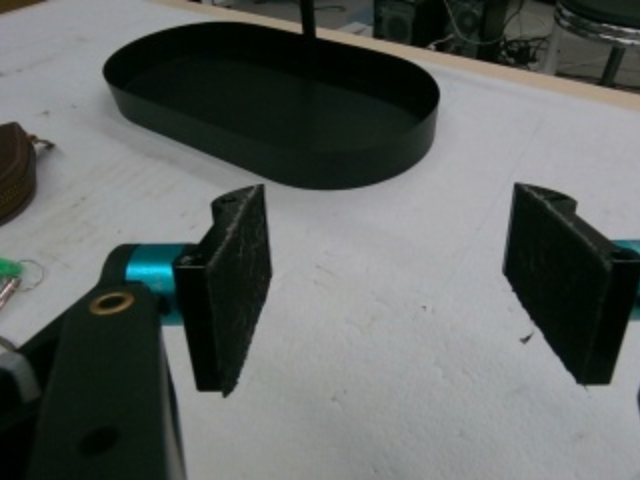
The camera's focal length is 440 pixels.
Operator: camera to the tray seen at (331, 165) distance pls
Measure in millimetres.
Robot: Approx. 267 mm
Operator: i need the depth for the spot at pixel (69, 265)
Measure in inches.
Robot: Approx. 10.0 in
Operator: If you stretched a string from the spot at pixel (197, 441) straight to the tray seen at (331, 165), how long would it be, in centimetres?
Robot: Approx. 16.5 cm
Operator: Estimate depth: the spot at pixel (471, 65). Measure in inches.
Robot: Approx. 16.3 in
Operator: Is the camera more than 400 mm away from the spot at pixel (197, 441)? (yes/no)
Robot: No
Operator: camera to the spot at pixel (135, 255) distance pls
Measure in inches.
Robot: Approx. 3.5 in
